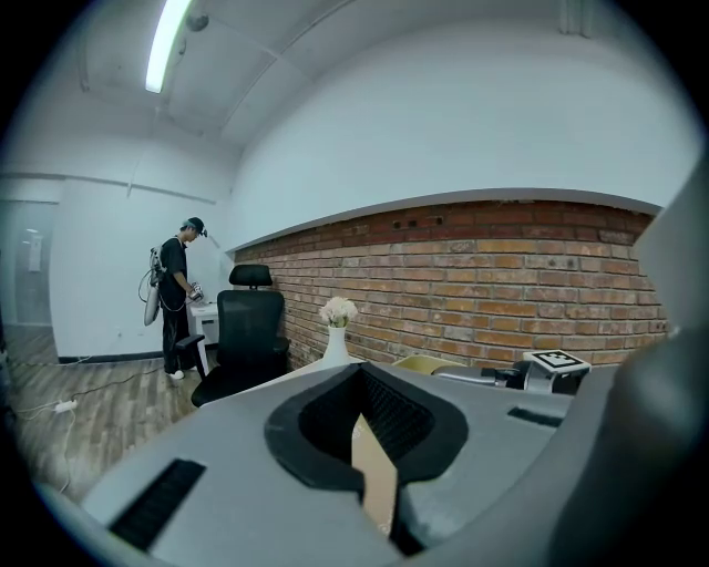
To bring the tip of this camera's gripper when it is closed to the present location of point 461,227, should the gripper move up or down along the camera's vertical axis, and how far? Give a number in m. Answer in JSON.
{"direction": "up", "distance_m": 0.279}

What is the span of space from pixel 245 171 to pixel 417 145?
2.259 metres

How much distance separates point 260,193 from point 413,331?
169.2 centimetres

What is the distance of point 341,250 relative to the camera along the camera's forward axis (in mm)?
953

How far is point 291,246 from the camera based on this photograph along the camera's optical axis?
1237 millimetres

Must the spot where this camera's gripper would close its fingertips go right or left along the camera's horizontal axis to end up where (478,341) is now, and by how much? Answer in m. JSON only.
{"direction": "right", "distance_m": 0.473}

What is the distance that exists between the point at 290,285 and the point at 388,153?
1059 millimetres

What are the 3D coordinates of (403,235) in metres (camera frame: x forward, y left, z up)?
(0.745, -0.222, 0.219)

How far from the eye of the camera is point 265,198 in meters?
1.277

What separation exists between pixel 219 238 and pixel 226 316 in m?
1.588

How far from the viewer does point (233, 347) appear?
1.027m

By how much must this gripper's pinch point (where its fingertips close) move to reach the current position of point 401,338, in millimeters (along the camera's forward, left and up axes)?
(627, -203, -205)

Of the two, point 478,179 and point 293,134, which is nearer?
point 478,179

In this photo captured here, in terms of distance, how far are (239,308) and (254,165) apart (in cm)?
166.3

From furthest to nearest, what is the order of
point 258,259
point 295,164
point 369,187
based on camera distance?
point 258,259 > point 295,164 > point 369,187

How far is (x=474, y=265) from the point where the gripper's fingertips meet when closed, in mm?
664

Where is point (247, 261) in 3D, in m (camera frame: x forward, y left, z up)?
(1.768, 1.275, 0.243)

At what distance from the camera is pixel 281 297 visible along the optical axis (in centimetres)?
124.0

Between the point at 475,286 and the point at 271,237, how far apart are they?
140.9 centimetres

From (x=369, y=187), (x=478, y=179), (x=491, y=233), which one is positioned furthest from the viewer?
(x=369, y=187)

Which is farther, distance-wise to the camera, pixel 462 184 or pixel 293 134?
pixel 293 134

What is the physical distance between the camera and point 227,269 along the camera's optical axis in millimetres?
2081

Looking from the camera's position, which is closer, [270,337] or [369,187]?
[369,187]

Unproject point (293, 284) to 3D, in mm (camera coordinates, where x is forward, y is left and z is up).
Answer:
(1212, 472, -12)

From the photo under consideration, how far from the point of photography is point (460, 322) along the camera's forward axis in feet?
1.964

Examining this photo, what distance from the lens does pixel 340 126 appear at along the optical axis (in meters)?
0.803

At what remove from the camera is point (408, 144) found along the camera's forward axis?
58.1 cm
